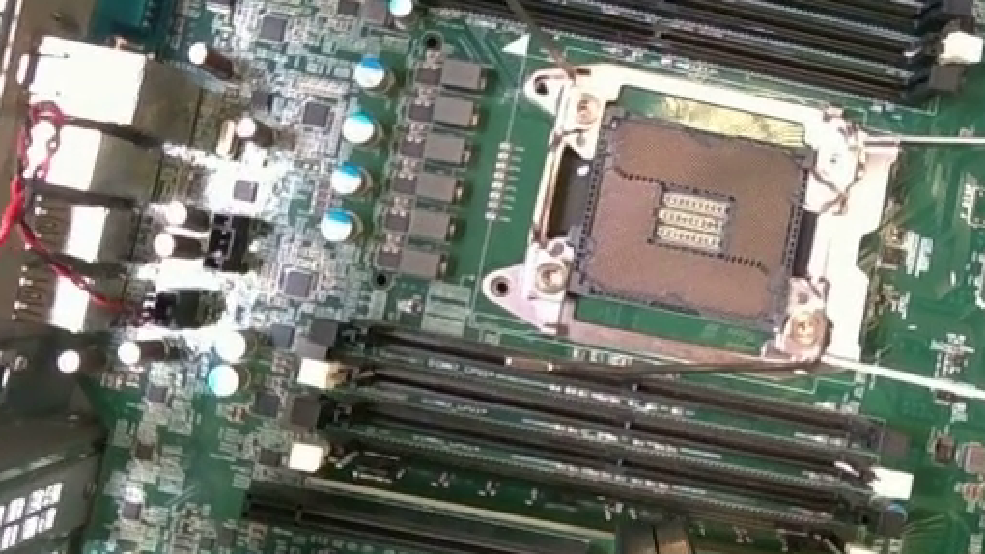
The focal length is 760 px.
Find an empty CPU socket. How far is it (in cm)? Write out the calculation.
Position in the image: (682, 221)
Edges: (590, 201), (799, 240)
Size in pixels = √((799 - 590)² + (240 - 201)²) = 213 px
Actual size ≈ 5.9 cm
Distance from the camera = focal length · actual size / size in pixels = 760 · 5.9 / 213 = 21.1 cm
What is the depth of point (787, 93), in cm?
21.5
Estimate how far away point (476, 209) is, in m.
0.21
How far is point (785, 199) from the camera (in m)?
0.21
